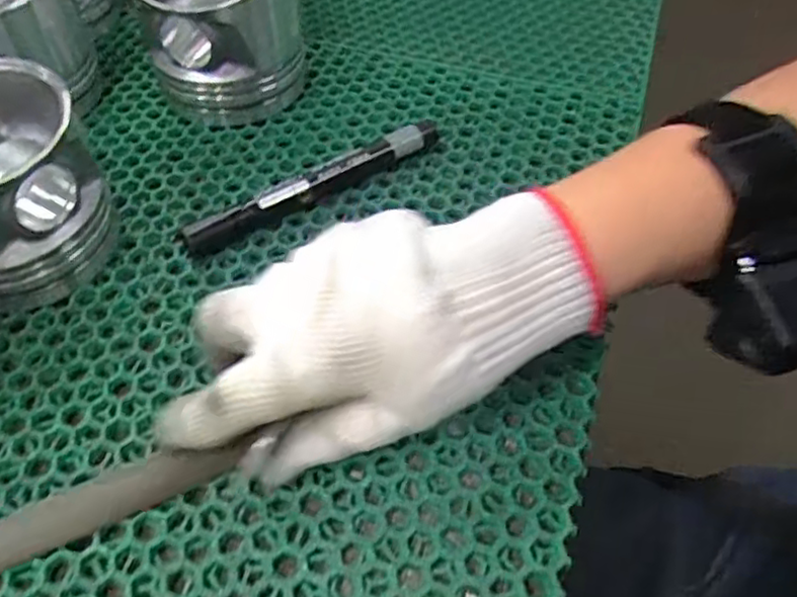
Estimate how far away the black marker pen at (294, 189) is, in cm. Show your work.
Edge pixels: (184, 247), (438, 130)
True span parallel to the image plane ≈ 14.2 cm
Span in pixels = √((438 − 184)² + (247 − 130)²) = 280 px
Focal length ≈ 680 px
Depth = focal length × true span / span in pixels = 680 × 14.2 / 280 = 34.5 cm
